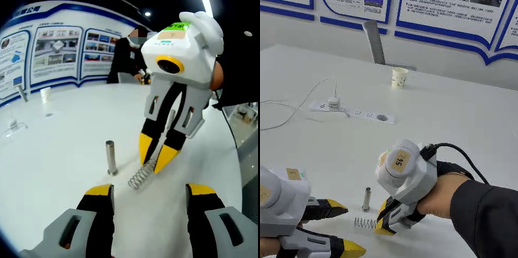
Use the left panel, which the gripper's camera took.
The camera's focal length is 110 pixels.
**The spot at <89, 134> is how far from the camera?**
26.8 centimetres

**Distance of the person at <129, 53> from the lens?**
122.5 centimetres

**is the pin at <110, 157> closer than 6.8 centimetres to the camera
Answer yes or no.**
no

